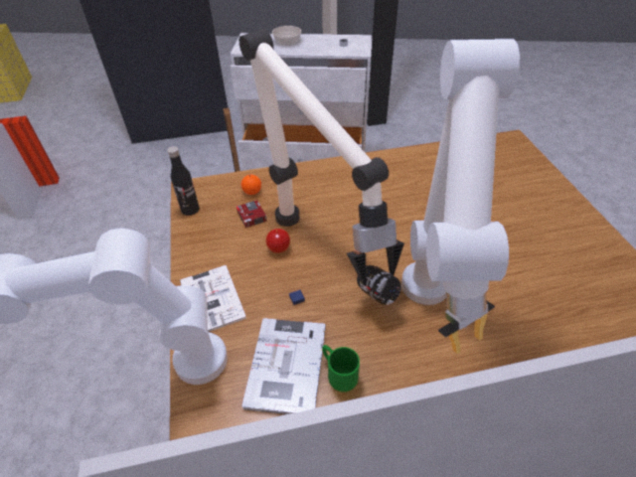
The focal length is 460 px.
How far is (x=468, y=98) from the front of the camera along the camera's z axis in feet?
2.488

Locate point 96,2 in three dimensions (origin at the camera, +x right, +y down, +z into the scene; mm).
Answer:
(-1174, -1253, 2443)

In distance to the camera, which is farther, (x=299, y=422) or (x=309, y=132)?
(x=309, y=132)

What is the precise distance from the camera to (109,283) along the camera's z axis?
786 mm

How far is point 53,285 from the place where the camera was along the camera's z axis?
32.81 inches

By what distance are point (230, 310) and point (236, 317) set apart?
0.093 feet

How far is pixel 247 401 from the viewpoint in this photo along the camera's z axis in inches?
39.87

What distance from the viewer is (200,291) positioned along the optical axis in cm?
98.8

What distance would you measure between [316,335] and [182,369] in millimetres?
321

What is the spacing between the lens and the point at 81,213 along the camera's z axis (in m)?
2.591

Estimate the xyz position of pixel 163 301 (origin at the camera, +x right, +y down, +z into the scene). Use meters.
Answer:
(-0.295, 0.120, 0.879)

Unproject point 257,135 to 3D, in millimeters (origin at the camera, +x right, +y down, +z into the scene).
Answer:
(-314, -537, 2402)

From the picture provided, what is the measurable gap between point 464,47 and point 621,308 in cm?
84.6

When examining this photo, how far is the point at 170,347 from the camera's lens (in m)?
0.950

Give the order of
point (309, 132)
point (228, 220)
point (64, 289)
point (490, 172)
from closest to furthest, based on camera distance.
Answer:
point (490, 172) → point (64, 289) → point (228, 220) → point (309, 132)

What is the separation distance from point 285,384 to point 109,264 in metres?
0.478

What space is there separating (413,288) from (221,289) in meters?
0.512

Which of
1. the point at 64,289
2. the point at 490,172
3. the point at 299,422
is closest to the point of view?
the point at 299,422

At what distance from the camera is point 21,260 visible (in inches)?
35.86

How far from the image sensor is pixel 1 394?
1.843m

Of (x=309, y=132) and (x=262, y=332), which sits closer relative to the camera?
(x=262, y=332)

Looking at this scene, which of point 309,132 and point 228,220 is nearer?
point 228,220

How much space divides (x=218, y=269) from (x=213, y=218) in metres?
0.228
